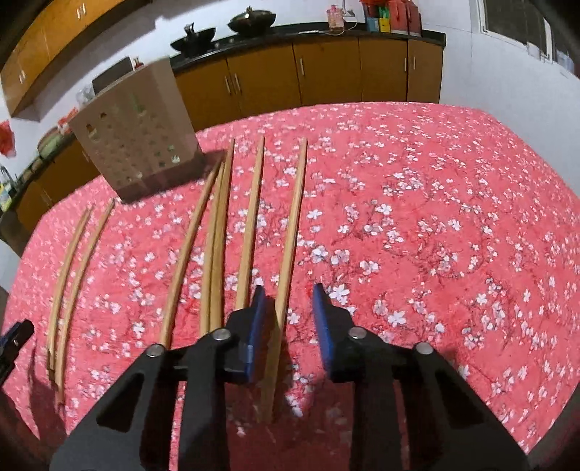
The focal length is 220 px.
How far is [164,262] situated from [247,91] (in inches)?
49.65

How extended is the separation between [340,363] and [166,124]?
23.6cm

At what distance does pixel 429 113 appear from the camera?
0.29 metres

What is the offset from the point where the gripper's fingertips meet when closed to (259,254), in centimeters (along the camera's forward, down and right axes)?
(2.6, -2.3, -2.2)

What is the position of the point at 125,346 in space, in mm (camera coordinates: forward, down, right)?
(118, 83, -122)

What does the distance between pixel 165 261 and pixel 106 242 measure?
11.4 cm

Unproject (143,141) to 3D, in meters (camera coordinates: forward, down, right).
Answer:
(0.183, -0.099, -0.154)

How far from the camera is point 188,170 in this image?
0.743ft

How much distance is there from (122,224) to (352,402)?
27.6 cm

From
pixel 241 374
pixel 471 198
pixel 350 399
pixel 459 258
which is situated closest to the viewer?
pixel 241 374

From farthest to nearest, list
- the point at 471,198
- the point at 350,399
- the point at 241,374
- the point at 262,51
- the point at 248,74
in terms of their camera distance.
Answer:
the point at 248,74
the point at 262,51
the point at 471,198
the point at 350,399
the point at 241,374

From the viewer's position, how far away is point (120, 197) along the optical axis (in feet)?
0.76

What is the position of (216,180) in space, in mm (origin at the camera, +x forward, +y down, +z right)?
(223, -57, -76)

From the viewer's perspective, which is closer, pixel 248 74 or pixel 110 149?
pixel 110 149

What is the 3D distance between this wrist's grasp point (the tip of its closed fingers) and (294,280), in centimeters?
1.2

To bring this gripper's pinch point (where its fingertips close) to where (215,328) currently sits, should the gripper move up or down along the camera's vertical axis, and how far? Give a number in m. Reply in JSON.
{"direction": "down", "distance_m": 0.019}

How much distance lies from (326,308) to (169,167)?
0.22m

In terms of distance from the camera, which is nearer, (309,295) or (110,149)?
(309,295)

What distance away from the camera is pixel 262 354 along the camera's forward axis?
4.35 inches

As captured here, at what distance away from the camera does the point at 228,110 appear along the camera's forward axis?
114.9 centimetres

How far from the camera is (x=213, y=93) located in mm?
1042

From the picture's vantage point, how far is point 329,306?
0.10m

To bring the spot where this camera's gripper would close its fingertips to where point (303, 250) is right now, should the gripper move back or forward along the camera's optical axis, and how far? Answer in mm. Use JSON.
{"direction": "forward", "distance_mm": 22}

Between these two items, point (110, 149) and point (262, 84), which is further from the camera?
point (262, 84)

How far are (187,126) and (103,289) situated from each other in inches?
7.58

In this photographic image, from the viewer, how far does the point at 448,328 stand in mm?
99

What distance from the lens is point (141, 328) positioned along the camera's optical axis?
12.7 centimetres
